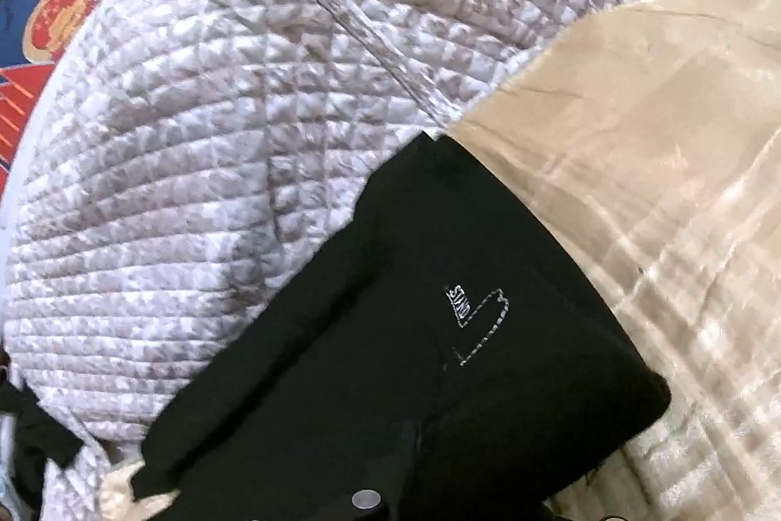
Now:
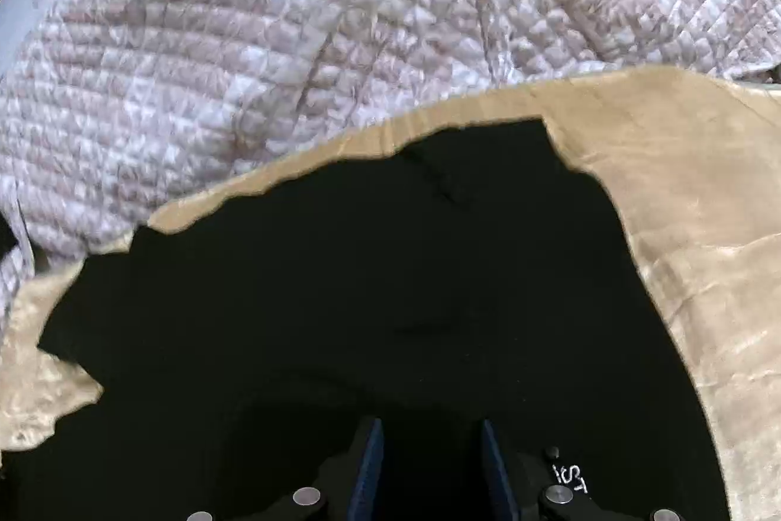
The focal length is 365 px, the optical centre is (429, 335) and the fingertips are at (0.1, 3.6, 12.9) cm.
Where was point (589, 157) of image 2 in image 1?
[549, 164]
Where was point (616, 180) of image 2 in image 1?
[586, 177]
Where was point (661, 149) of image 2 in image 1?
[616, 112]
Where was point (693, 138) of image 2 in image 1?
[641, 80]
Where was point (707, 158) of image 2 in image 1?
[665, 93]
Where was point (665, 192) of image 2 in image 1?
[640, 160]
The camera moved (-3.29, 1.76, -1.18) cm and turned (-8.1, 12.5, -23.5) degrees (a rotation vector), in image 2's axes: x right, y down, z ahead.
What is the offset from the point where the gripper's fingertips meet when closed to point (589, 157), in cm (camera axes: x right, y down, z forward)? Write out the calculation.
In image 1: (549, 164)
Lens distortion: too large to triangulate
Depth ≈ 19.2 cm
Right of the camera ≈ 9.9 cm
Down from the camera ≈ -11.1 cm
Offset = (right, down, depth) − fingertips = (9.9, -11.1, 19.2) − (0.1, 3.6, 12.9) = (9.8, -14.7, 6.3) cm
Between the fingers? no
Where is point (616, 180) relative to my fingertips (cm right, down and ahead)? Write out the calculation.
In image 1: (586, 177)
Lens distortion: too large to triangulate
Depth ≈ 17.4 cm
Right of the camera ≈ 10.6 cm
Down from the camera ≈ -8.8 cm
Offset = (right, down, depth) − fingertips = (10.6, -8.8, 17.4) − (0.1, 3.6, 12.9) = (10.5, -12.4, 4.5) cm
Between the fingers? no
